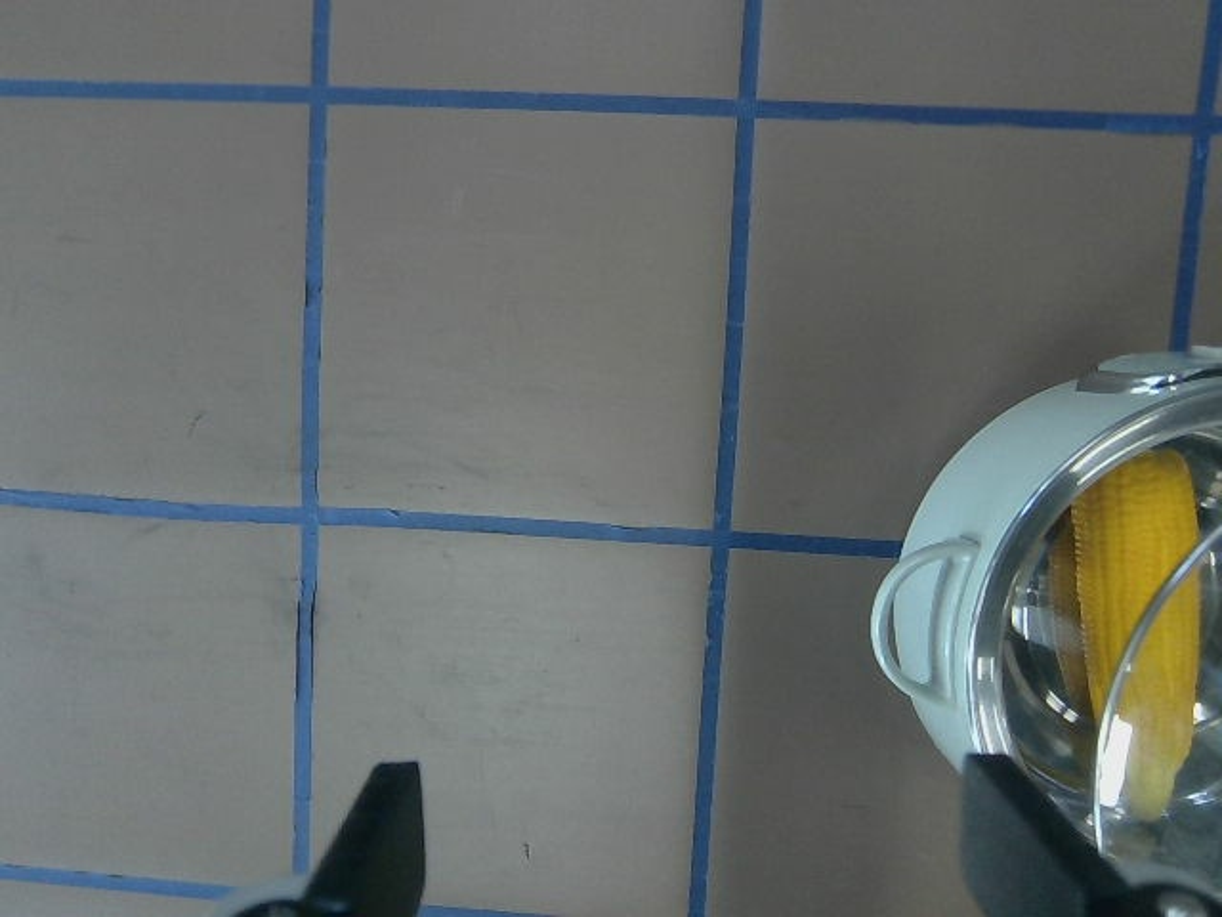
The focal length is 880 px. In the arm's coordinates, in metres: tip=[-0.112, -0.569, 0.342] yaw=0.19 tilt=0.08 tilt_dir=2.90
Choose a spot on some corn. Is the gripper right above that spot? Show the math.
Corn: at (1135, 520)
Going straight down, the gripper lands at: (680, 516)
Offset right in the image ≈ 0.204 m
Offset up in the image ≈ 0.011 m
Image right, in the arm's axes = (cos(yaw), sin(yaw)) = (cos(0.19), sin(0.19)) = (0.982, 0.189)
Image up, in the arm's axes = (-sin(yaw), cos(yaw)) = (-0.189, 0.982)
Move = offset right × image right + offset up × image up = 0.204 × (0.982, 0.189) + 0.011 × (-0.189, 0.982) = (0.198, 0.049) m
Goal = tip + move = (-0.112, -0.569) + (0.198, 0.049) = (0.086, -0.520) m
Length of the move = √(0.198² + 0.049²) = 0.204 m
Lined up (within 0.02 m)? 0.204 ≥ 0.02, so no
